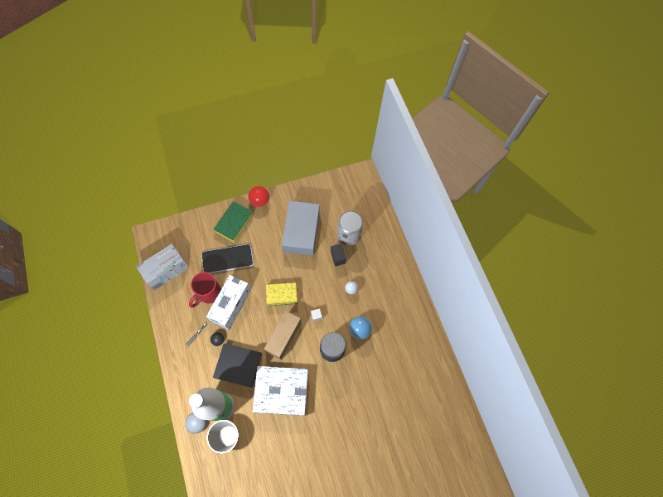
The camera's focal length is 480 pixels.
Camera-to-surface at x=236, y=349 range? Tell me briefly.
1.38 meters, roughly.

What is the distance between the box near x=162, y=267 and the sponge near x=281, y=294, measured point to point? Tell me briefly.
Around 0.36 meters.

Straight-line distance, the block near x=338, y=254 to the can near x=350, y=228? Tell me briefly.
Estimated: 0.09 meters.

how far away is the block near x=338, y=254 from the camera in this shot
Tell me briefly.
I'd say 1.47 meters.

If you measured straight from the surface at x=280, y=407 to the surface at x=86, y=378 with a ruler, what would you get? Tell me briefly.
Looks like 1.40 meters.

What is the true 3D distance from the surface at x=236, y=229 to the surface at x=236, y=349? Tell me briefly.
Around 0.38 meters.

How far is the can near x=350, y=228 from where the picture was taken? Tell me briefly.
1.43 meters from the camera.

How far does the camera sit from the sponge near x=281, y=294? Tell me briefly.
The depth is 1.44 meters.

